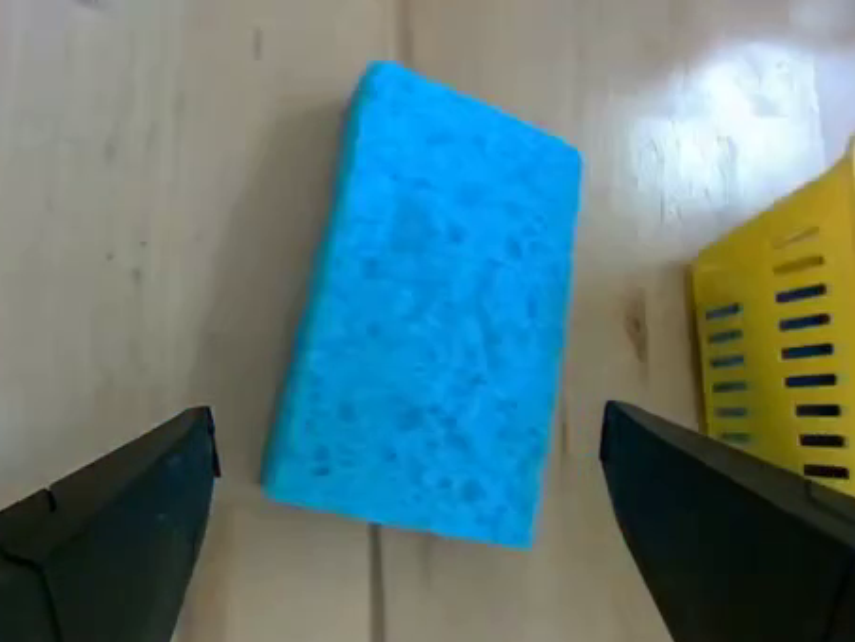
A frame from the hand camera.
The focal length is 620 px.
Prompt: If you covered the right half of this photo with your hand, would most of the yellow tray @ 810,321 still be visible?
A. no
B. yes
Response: A

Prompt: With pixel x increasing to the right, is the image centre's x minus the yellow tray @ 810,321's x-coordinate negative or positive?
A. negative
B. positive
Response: A

